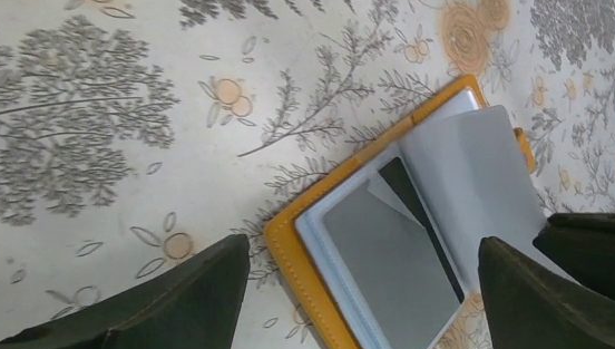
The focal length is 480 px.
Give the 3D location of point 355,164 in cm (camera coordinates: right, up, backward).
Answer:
(2.2, 0.4, -21.5)

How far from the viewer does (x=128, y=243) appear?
0.167 metres

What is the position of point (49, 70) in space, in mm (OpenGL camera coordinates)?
(-79, 32, -160)

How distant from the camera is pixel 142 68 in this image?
174 millimetres

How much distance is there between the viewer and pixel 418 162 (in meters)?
0.223

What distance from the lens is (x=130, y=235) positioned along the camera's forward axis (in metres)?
0.167

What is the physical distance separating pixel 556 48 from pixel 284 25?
0.735 ft

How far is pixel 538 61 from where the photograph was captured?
31.1 centimetres

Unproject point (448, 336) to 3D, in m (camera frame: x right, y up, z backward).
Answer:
(0.074, -0.085, -0.241)

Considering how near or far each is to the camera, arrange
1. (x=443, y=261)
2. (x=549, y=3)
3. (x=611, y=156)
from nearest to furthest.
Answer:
(x=443, y=261) < (x=549, y=3) < (x=611, y=156)

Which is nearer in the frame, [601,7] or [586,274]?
[586,274]

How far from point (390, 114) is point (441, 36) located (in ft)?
0.207

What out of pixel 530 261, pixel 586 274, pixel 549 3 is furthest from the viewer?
pixel 549 3

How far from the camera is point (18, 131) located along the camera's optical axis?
0.154 meters

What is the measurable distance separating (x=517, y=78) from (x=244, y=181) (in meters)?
0.201

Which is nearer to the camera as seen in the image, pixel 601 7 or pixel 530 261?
pixel 530 261

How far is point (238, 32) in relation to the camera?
195mm

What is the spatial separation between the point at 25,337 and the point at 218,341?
52 mm

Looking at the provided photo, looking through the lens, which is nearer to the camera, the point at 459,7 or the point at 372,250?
the point at 372,250

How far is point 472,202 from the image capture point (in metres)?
0.223

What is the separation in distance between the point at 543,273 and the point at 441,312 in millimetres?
132

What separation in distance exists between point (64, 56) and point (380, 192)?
0.128 meters

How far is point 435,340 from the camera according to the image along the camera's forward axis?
222 mm
